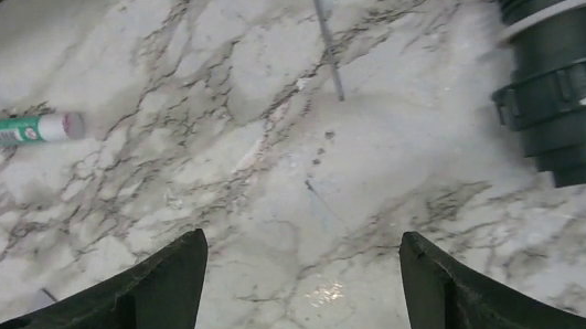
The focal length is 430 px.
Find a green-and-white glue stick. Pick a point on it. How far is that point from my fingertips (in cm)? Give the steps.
Where the fingertips would meet: at (302, 244), depth ≈ 14.9 cm
Green-and-white glue stick: at (49, 128), depth ≈ 31.4 cm
Forward = object depth - fingertip depth = 31.4 - 14.9 = 16.5 cm
Right of the fingertips ≈ -19.2 cm
Down from the fingertips ≈ -6.3 cm
Distance = √(forward² + right² + down²) = √(16.5² + (-19.2)² + (-6.3)²) = 26.1 cm
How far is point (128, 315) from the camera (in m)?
0.091
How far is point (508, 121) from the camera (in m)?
0.217
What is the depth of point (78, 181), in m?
0.321
